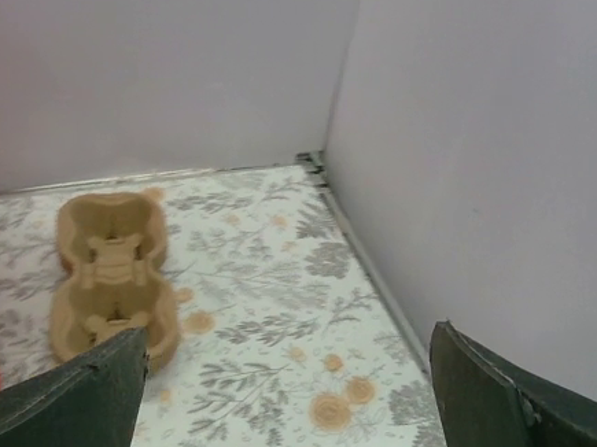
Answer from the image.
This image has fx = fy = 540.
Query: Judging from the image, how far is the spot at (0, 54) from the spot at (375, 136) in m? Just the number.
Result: 0.416
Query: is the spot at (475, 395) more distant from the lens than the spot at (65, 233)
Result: no
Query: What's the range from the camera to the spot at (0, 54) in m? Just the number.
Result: 0.556
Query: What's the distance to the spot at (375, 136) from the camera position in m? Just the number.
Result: 0.666
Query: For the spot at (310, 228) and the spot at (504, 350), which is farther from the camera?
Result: spot at (310, 228)
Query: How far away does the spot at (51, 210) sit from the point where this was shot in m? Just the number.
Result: 0.629
